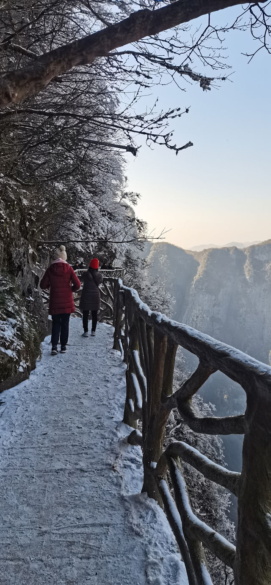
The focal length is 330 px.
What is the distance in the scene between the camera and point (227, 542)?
1.42 metres

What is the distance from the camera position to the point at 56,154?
17.8 ft

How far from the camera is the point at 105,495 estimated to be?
257 cm

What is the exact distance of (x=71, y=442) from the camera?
10.9 ft

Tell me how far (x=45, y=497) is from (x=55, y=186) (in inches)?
363

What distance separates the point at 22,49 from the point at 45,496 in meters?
4.65

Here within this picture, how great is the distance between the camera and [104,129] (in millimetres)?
5211

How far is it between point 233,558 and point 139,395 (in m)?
2.13

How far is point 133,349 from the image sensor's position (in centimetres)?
392

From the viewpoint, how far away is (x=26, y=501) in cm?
250

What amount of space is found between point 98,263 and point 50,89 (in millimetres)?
3549

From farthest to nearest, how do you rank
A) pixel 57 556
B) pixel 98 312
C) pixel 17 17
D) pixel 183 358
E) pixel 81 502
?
pixel 183 358
pixel 98 312
pixel 17 17
pixel 81 502
pixel 57 556

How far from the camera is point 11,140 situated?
5.18 m

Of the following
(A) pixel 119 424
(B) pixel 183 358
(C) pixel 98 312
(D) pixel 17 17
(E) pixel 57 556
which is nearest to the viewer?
(E) pixel 57 556

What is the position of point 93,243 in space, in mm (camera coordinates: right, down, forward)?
(-1999, -2334, 15812)

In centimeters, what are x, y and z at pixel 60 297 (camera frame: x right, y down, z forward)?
(-136, 10, 601)

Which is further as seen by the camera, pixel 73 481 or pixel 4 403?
pixel 4 403

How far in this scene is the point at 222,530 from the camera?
11086 mm

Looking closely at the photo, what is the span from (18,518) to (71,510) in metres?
0.37

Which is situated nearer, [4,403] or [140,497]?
[140,497]

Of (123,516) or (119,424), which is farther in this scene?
(119,424)

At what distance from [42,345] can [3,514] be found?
4.54 m

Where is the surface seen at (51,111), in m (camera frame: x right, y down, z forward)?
(-1.16, -2.51, 4.57)
